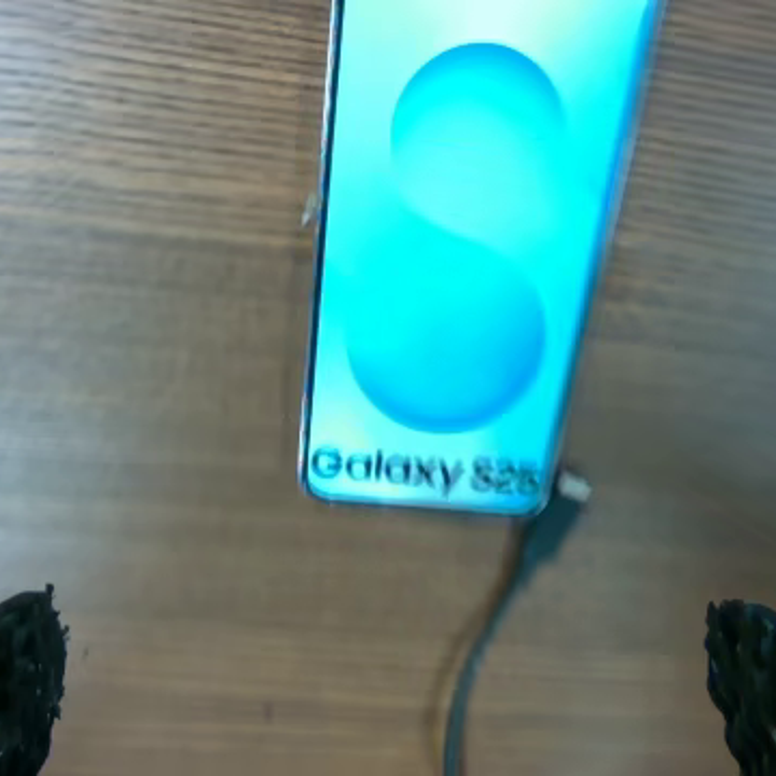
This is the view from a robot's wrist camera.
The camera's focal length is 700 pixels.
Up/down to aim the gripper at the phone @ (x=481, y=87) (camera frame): Up
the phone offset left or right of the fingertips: Right: 0.7 inches
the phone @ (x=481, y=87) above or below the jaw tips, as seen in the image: Above
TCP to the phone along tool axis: 3.9 inches
